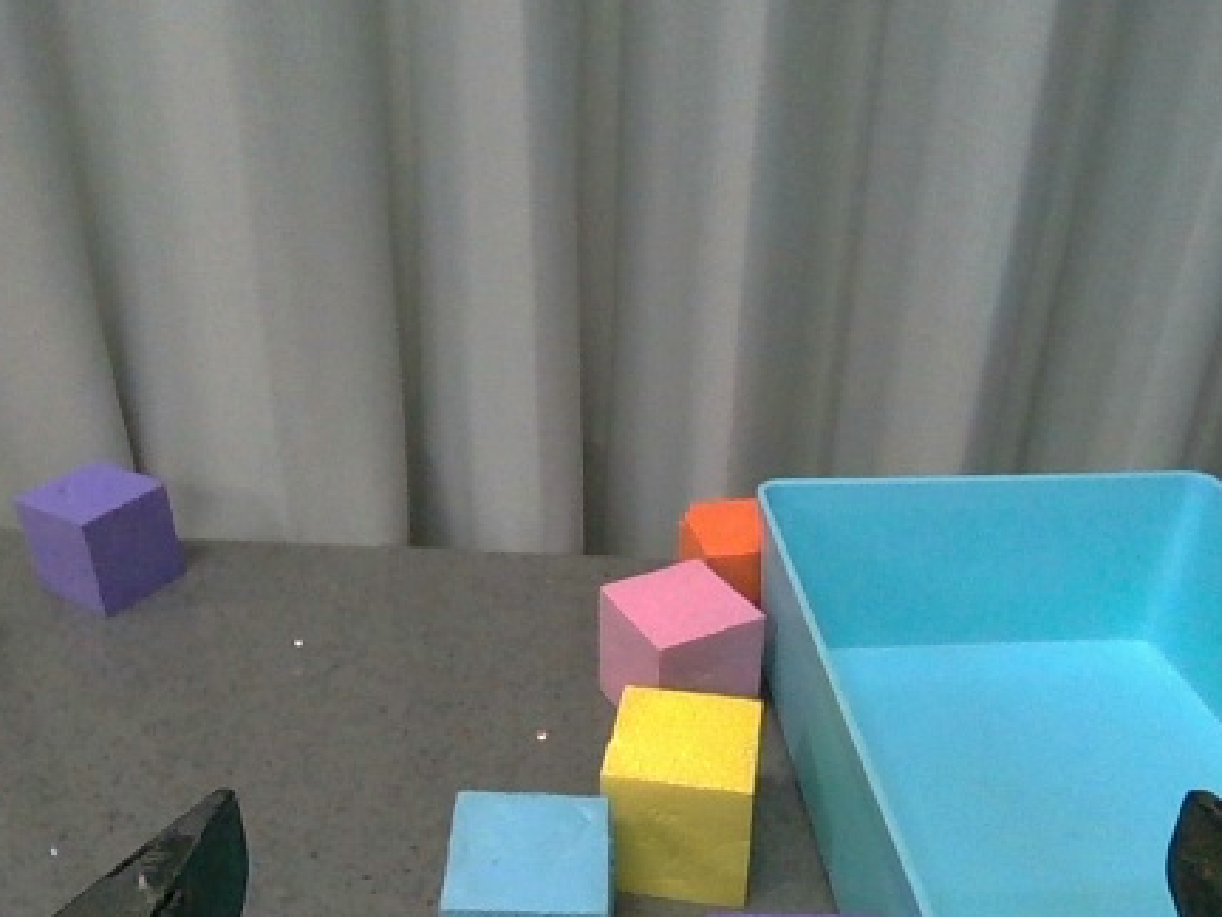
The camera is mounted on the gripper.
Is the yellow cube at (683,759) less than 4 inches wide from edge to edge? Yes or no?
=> yes
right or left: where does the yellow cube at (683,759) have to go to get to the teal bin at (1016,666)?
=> right
